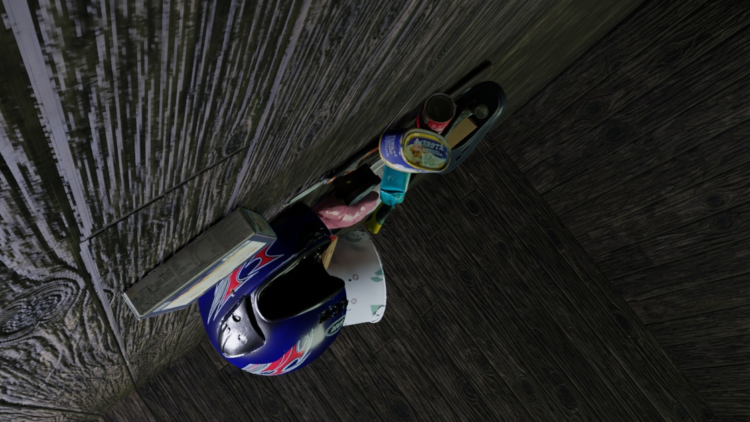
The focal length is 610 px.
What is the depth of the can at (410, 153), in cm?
105.8
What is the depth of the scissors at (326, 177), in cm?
102.7
